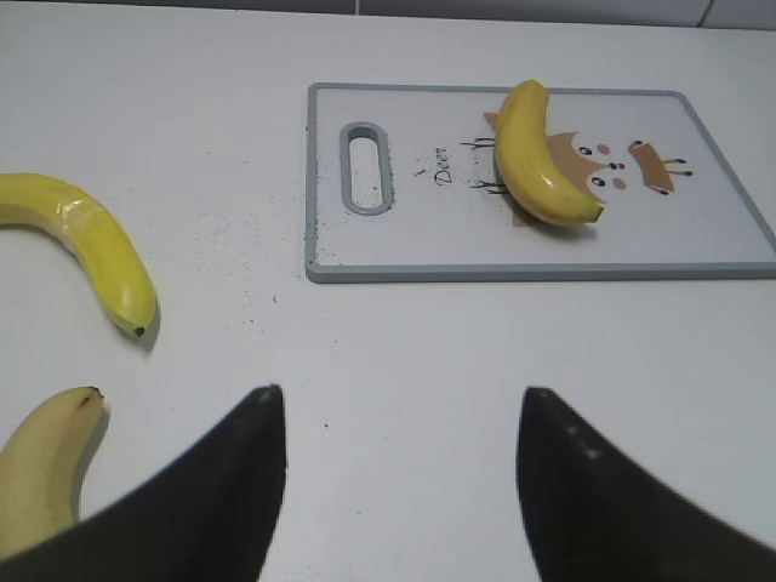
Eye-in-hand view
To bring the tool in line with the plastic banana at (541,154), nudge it right.
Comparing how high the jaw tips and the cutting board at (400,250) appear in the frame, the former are lower.
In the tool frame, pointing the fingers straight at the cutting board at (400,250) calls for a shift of 0.3 centimetres to the right and 6.2 centimetres down.
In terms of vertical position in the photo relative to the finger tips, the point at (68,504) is further down.
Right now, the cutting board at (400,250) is 31.2 centimetres from the gripper tips.
